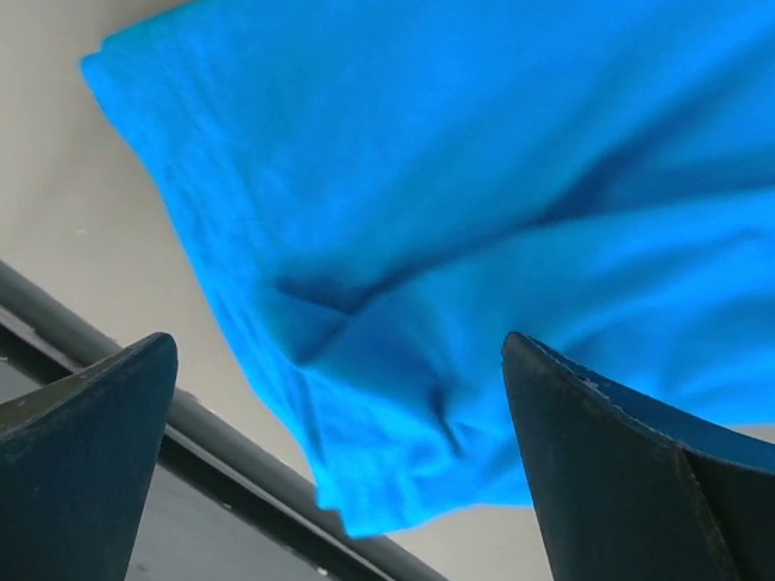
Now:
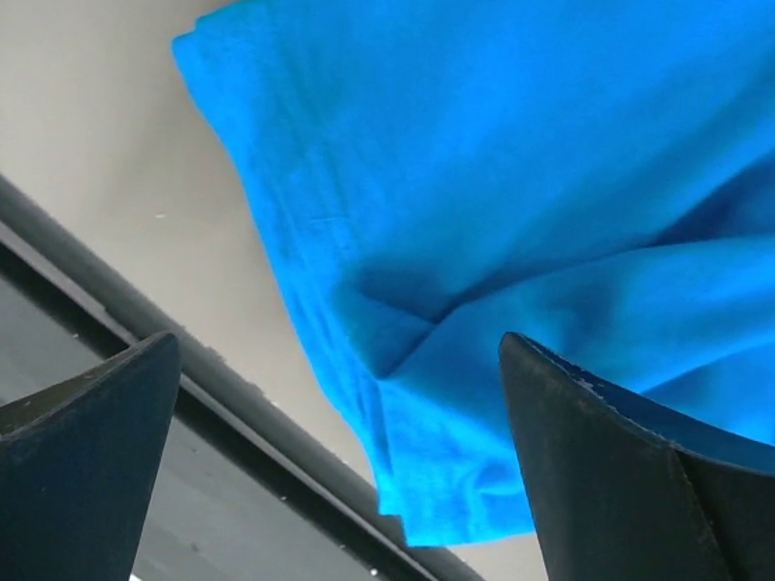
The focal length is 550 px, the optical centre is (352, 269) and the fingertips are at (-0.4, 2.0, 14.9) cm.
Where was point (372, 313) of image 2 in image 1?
[291, 309]
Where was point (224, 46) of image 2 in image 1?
[132, 64]
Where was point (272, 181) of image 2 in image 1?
[188, 190]
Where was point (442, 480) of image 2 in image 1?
[374, 468]
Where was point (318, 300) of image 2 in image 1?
[241, 301]
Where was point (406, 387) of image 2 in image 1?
[327, 375]
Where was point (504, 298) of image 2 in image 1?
[412, 286]
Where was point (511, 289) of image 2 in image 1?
[417, 276]
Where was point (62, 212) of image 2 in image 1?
out of view
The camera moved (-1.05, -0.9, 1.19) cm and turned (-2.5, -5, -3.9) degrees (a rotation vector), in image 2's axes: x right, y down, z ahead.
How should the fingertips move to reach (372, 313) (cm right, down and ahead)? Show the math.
Same point in image 1: (291, 309)
Lens distortion: small
Corrected for the turn = (291, 309) rotated by (2.5, 5, 3.9) degrees = (338, 282)
Shift in x = 338 − 372 = -34 px
Pixels from centre = 338 − 352 = -14 px
Depth = (focal length × move right − pixels from centre × move ahead) ÷ shift = (550 × (-1.05) − (-14) × 1.19) ÷ (-34) = (-577.5 − (-16.66)) ÷ (-34) = -560.84 ÷ (-34) = 16.5 cm
Right of the camera = (x − centre x) × depth ÷ focal length = (372 − 352) × 16.5 ÷ 550 = 0.6 cm
Down from the camera = (y − centre y) × depth ÷ focal length = (313 − 269) × 16.5 ÷ 550 = 1.3 cm
From the fingertips = (right, down, depth) − fingertips = (0.6, 1.3, 16.5) − (-0.4, 2.0, 14.9) = (1.0, -0.7, 1.6) cm
Would closing now pinch that exact spot? no
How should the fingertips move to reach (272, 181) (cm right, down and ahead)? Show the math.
Same point in image 1: (188, 190)
Lens distortion: small
Corrected for the turn = (188, 190) rotated by (2.5, 5, 3.9) degrees = (244, 158)
Shift in x = 244 − 272 = -28 px
Pixels from centre = 244 − 352 = -108 px
Depth = (focal length × move right − pixels from centre × move ahead) ÷ shift = (550 × (-1.05) − (-108) × 1.19) ÷ (-28) = (-577.5 − (-128.52)) ÷ (-28) = -448.98 ÷ (-28) = 16.0 cm
Right of the camera = (x − centre x) × depth ÷ focal length = (272 − 352) × 16.0 ÷ 550 = -2.3 cm
Down from the camera = (y − centre y) × depth ÷ focal length = (181 − 269) × 16.0 ÷ 550 = -2.6 cm
From the fingertips = (right, down, depth) − fingertips = (-2.3, -2.6, 16.0) − (-0.4, 2.0, 14.9) = (-1.9, -4.6, 1.1) cm
Would closing now pinch that exact spot? no
